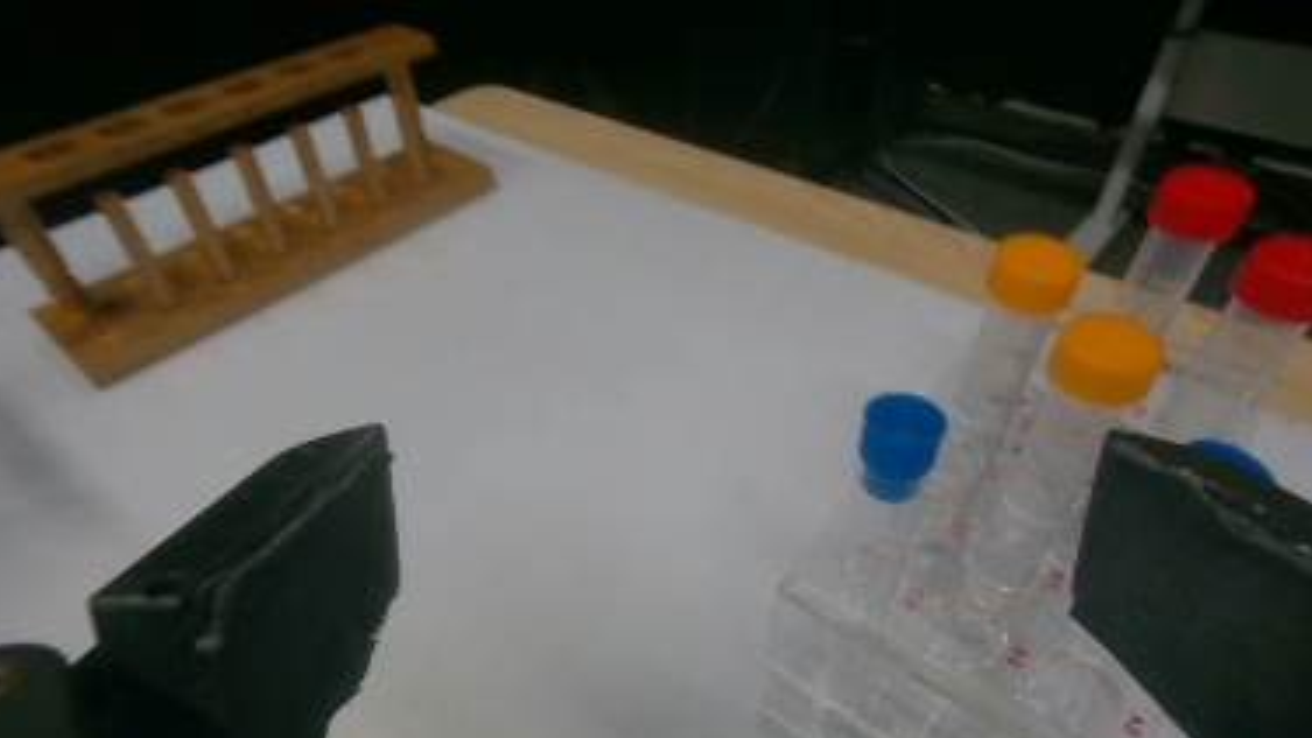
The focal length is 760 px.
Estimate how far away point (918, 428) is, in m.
0.150
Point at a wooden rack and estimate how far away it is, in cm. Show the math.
Position in the image: (134, 316)
Edge pixels: (35, 271), (417, 105)
Size in pixels = sqrt((417 - 35)**2 + (271 - 105)**2) = 417 px
True size ~ 20.7 cm
Depth = focal length * true size / size in pixels = 760 * 20.7 / 417 = 37.7 cm
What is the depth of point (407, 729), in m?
0.229
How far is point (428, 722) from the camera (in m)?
0.230
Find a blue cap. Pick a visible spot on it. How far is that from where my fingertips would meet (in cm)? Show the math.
Where the fingertips would meet: pixel (716, 463), depth ~ 11.2 cm
Blue cap: pixel (900, 414), depth ~ 15.3 cm
Ahead = object depth - fingertip depth = 15.3 - 11.2 = 4.1 cm
Right of the fingertips ~ 4.0 cm
Down from the fingertips ~ -0.7 cm
Total distance = sqrt(ahead**2 + right**2 + down**2) = sqrt(4.1**2 + 4.0**2 + (-0.7)**2) = 5.8 cm
